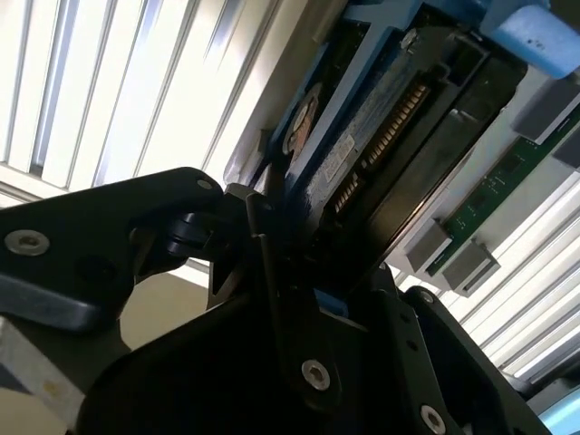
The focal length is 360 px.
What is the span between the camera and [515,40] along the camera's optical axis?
0.077m

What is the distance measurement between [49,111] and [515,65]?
253 millimetres

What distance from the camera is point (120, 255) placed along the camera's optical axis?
74mm

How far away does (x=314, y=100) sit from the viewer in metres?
0.157

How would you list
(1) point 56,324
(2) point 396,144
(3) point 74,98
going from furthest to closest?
(3) point 74,98, (2) point 396,144, (1) point 56,324

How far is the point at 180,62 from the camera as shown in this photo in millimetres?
209

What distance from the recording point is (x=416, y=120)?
93 millimetres

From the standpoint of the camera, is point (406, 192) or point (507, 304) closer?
point (406, 192)

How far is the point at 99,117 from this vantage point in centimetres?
22.8

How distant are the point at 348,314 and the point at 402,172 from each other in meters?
0.046

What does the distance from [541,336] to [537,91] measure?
9.29 inches

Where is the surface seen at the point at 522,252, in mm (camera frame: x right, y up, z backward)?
(183, -29, -278)

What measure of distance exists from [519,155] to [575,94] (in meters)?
0.041

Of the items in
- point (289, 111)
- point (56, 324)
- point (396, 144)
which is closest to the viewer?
point (56, 324)

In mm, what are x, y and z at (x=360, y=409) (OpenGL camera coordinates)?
(15, -40, -73)

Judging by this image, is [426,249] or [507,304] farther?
[507,304]

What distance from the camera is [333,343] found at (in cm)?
8.7

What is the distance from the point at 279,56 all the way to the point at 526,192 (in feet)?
0.613

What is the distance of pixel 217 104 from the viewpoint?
0.727 feet

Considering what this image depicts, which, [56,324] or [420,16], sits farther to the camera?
[420,16]

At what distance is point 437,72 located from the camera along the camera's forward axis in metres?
0.087

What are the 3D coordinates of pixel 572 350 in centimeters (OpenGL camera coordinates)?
(26.9, -12.7, -33.6)

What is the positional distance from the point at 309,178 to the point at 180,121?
13.2 cm
